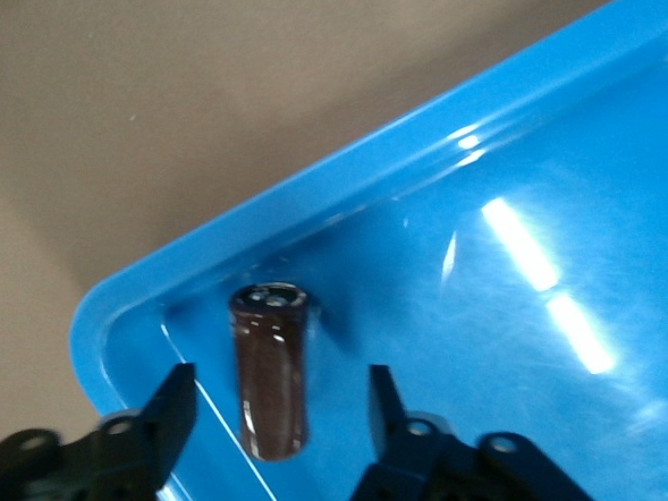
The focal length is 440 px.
The blue tray at (x=478, y=248) should sit in the middle of the final image. Trimming is not allowed, only adding canvas: which side, right or left?
a: left b: right
b: right
From the camera's own point of view, is the blue tray at (x=478, y=248) toward its right or left?
a: left b: right
b: right
